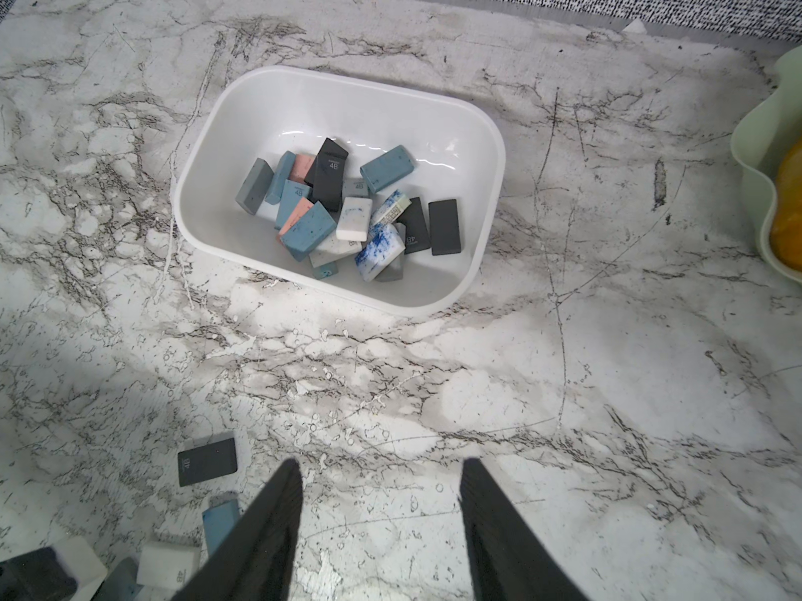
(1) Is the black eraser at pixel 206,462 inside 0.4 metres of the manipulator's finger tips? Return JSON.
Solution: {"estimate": true}
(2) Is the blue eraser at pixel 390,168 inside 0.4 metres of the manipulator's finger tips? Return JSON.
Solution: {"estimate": true}
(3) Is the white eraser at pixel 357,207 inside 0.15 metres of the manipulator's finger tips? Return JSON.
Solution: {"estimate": false}
